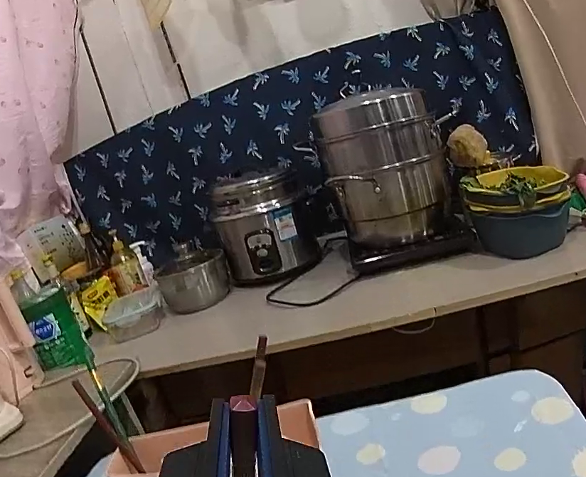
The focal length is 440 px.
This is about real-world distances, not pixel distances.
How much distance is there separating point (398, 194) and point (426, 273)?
0.168 meters

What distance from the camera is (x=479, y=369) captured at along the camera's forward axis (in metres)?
0.875

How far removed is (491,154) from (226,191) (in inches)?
26.85

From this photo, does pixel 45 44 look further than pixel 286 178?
Yes

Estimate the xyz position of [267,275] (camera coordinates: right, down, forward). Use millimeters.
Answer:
(-62, 87, 1051)

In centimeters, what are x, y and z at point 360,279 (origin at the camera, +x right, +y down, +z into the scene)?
(14.7, 8.6, 94.2)

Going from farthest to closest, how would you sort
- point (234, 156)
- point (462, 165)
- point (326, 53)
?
point (234, 156), point (326, 53), point (462, 165)

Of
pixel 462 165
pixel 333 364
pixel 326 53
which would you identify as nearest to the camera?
pixel 333 364

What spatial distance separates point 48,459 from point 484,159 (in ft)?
3.533

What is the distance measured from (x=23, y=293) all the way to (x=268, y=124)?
83.3cm

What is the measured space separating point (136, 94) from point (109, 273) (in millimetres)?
612

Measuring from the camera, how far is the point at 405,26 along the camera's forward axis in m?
1.248

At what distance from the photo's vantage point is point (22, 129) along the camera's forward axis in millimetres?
1089

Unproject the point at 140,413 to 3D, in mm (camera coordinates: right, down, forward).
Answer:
(-326, 374, 855)

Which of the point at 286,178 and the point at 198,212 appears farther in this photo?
the point at 198,212

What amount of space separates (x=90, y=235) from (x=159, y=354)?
0.567 m

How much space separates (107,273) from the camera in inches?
45.91

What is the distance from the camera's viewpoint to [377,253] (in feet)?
3.103

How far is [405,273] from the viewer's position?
895 millimetres

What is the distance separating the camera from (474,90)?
1110 millimetres

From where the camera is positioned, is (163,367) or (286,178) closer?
(163,367)

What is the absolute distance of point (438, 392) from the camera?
53.6 centimetres

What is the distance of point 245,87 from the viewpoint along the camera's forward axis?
3.997 ft
